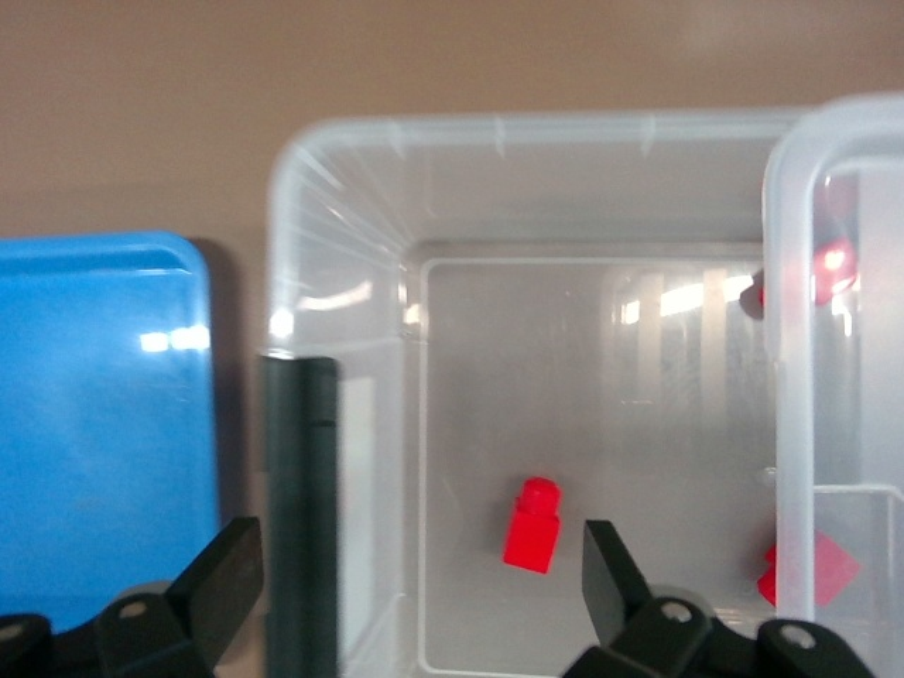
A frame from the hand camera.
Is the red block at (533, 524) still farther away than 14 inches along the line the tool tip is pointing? no
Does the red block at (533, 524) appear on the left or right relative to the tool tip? Right!
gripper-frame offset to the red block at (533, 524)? 2.4 inches to the right, 2.9 inches down and 7.5 inches forward
